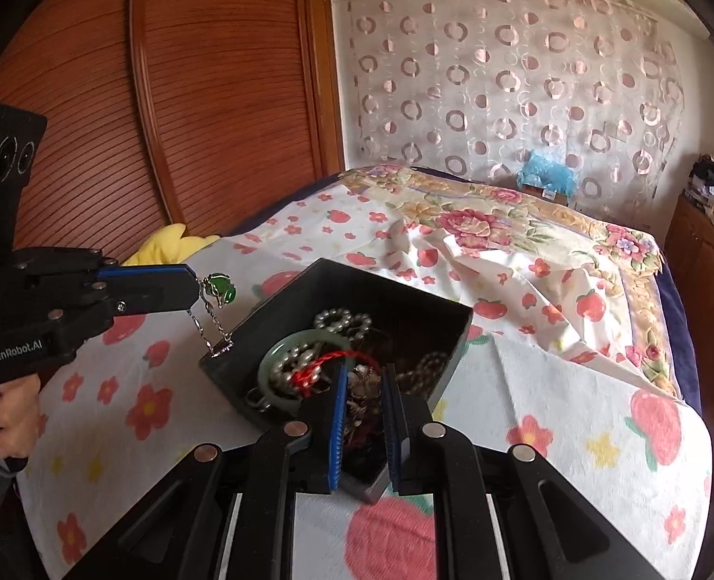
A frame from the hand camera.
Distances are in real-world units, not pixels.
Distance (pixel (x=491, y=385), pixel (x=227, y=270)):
12.3 inches.
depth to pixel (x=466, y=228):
35.9 inches.
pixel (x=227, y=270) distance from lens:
13.3 inches.
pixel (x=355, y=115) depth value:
75.4 inches.
